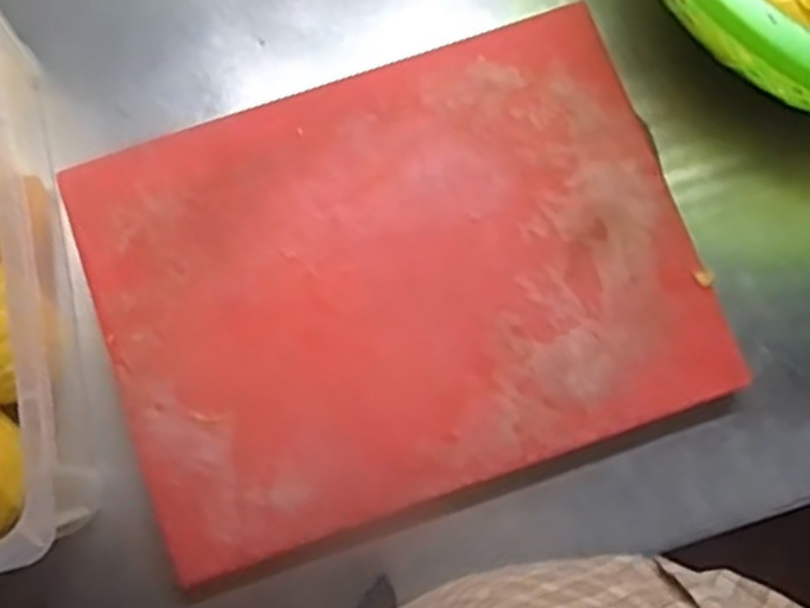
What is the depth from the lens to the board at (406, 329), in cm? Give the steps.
Opposite edges: (117, 382), (669, 185)
True size parallel to the image plane ≈ 40.9 cm
Apparent size = √((669 - 117)² + (382 - 185)²) = 586 px
Focal length ≈ 920 px
Depth = focal length × true size / apparent size = 920 × 40.9 / 586 = 64.2 cm
